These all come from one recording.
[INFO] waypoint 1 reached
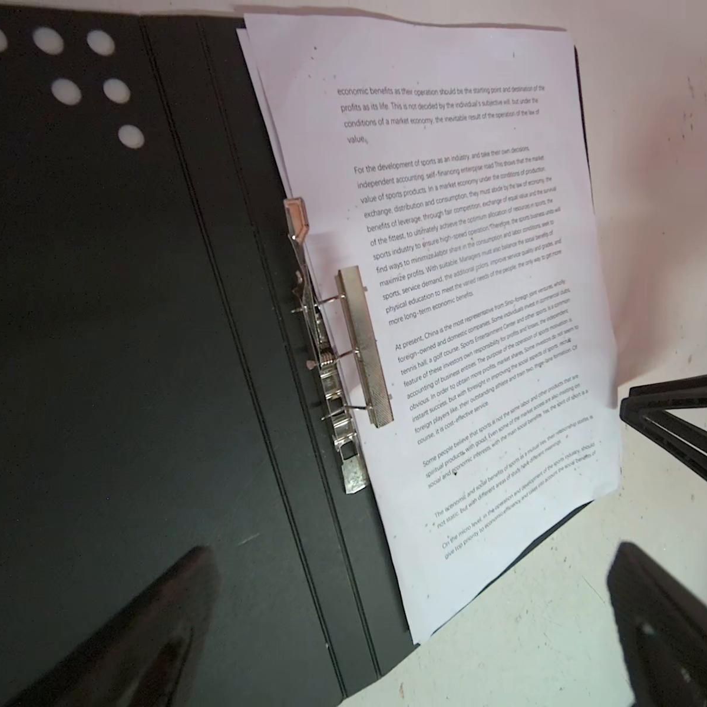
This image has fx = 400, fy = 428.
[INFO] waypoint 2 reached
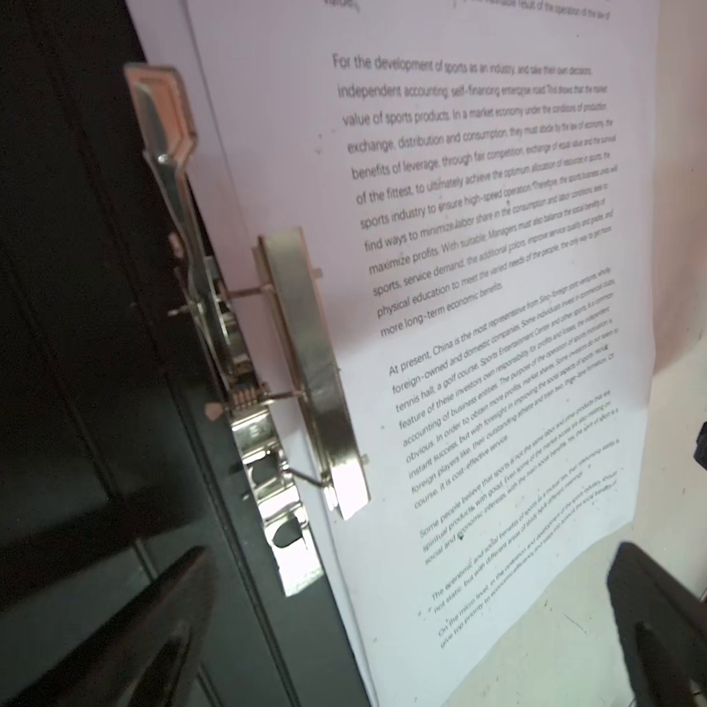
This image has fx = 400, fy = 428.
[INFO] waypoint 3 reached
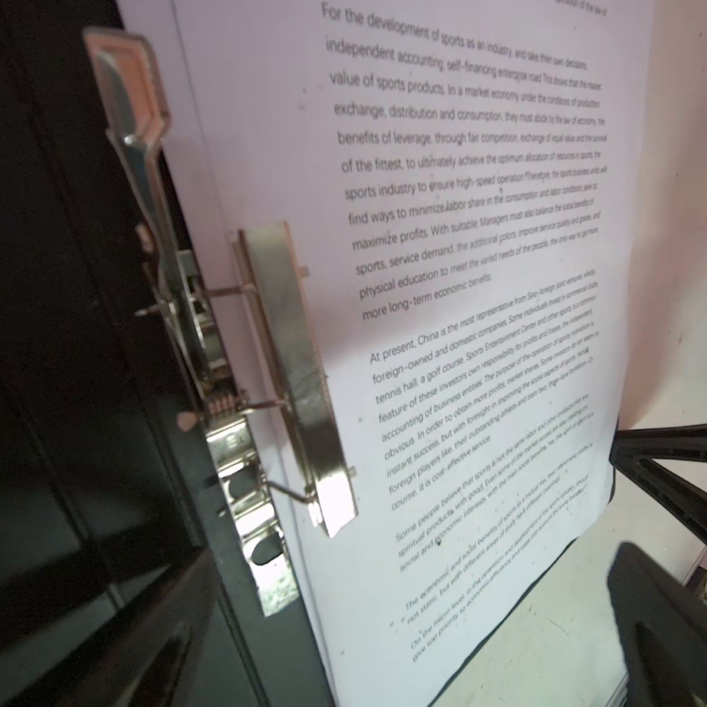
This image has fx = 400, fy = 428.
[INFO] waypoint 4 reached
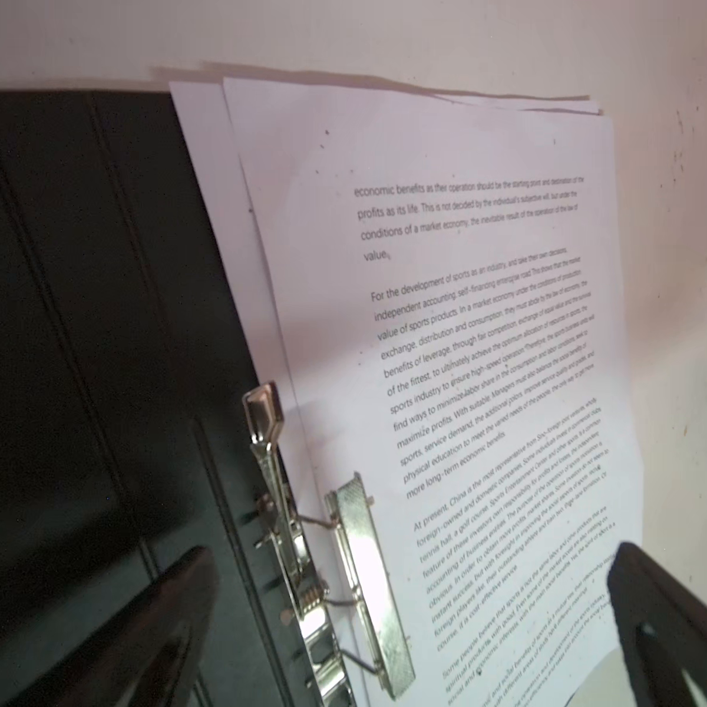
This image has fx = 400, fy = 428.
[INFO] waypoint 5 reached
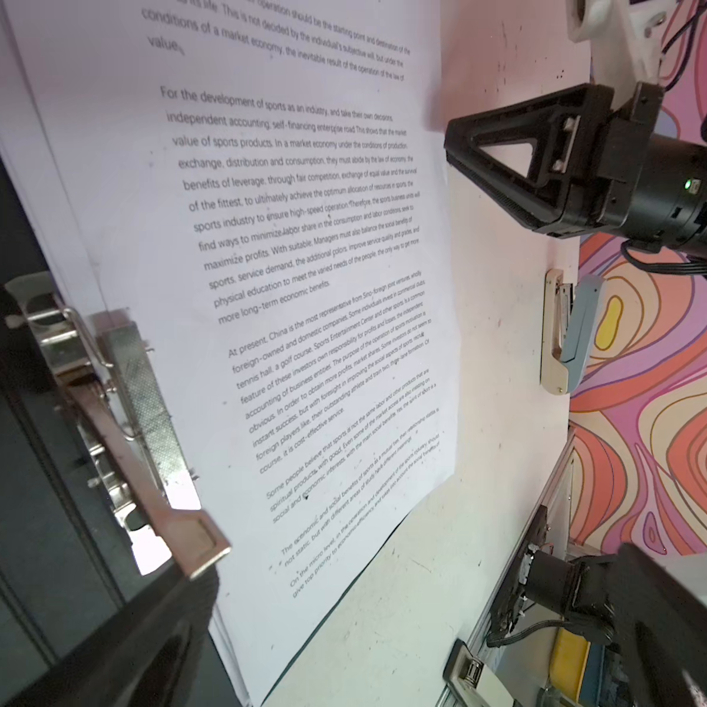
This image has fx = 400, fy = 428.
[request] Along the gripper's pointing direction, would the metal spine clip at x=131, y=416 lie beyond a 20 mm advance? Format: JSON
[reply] {"result": true}
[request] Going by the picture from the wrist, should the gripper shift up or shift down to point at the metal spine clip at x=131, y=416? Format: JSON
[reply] {"result": "up"}
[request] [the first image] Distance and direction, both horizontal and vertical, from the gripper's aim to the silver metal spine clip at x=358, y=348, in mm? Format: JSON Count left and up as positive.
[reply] {"left_mm": 19, "up_mm": 8}
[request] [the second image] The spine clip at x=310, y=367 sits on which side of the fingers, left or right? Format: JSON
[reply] {"result": "left"}
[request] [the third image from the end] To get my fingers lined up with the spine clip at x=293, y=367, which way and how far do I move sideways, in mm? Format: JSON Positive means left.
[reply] {"left_mm": 27}
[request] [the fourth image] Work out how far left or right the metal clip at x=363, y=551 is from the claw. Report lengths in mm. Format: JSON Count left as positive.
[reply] {"left_mm": 14}
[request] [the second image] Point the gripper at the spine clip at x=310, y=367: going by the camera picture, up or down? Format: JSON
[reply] {"result": "up"}
